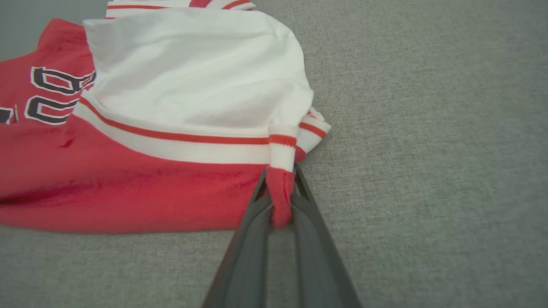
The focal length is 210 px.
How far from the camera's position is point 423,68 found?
126mm

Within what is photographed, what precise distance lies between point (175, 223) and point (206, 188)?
0.023 meters

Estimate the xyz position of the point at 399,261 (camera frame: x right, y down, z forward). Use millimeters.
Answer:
(51, 44, 83)

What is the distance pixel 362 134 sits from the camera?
0.363 ft

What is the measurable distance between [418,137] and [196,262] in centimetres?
12.3

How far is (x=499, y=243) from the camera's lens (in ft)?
0.260

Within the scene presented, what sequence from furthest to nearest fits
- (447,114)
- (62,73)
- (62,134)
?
(62,73) → (62,134) → (447,114)

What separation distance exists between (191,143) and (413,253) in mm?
112

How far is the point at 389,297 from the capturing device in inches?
3.10

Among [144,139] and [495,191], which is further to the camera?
[144,139]

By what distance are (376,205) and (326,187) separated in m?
0.023

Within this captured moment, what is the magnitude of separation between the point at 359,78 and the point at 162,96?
4.68 inches

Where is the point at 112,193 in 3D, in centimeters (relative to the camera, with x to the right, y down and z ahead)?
(-8.7, 2.2, 11.1)

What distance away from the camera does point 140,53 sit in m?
0.133

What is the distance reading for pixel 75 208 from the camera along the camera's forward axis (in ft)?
0.364

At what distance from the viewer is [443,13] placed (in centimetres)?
15.3

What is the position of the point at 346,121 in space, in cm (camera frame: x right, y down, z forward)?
(4.0, -1.7, 11.6)

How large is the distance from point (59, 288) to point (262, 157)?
0.124 meters

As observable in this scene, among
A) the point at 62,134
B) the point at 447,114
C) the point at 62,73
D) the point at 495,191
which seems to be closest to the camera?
the point at 495,191

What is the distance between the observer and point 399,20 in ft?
0.506

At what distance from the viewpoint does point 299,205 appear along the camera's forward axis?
0.075 metres

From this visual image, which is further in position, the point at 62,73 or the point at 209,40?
the point at 62,73

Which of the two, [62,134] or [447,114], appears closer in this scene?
[447,114]
